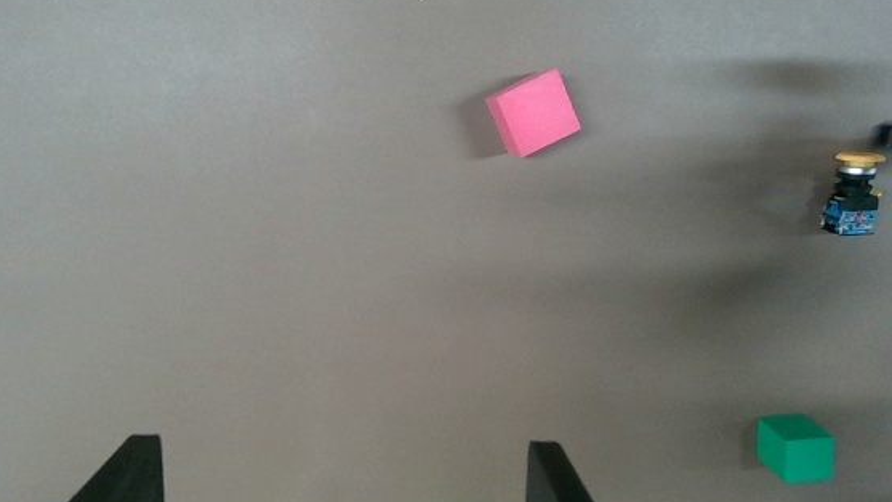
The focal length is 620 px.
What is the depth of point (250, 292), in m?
0.647
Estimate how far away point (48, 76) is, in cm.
60.1
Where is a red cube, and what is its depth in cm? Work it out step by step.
Location: (535, 114)
Edge pixels: (498, 129), (571, 98)
Size in the image = sqrt((571 - 498)**2 + (129 - 98)**2) = 79 px
Actual size ~ 6.9 cm
Depth = focal length * actual size / size in the image = 620 * 6.9 / 79 = 54.2 cm
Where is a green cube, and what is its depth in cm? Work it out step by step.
Location: (795, 449)
Edge pixels: (795, 414), (795, 483)
Size in the image = 483 - 414 = 69 px
Actual size ~ 7.2 cm
Depth = focal length * actual size / size in the image = 620 * 7.2 / 69 = 64.7 cm
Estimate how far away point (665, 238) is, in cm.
63.5
